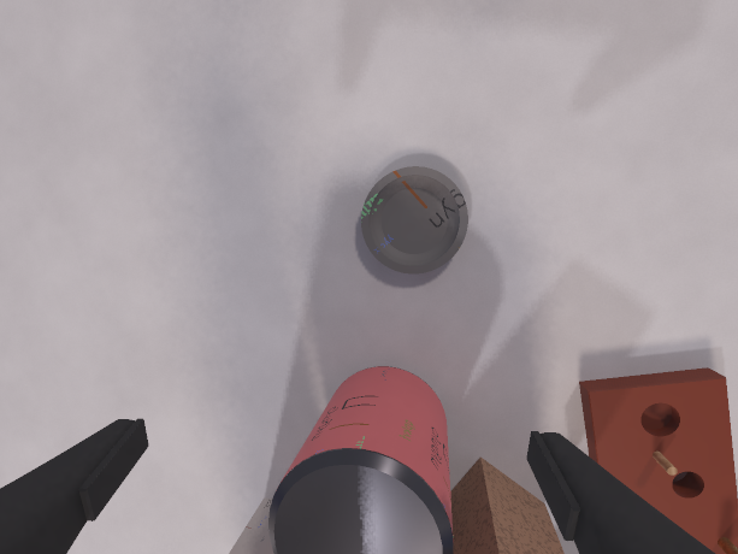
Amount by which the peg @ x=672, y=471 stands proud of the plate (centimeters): 1.5
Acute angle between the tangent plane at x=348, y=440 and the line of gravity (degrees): 0
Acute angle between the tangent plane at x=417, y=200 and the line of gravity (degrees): 90
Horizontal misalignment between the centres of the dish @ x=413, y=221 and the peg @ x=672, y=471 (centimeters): 18.1
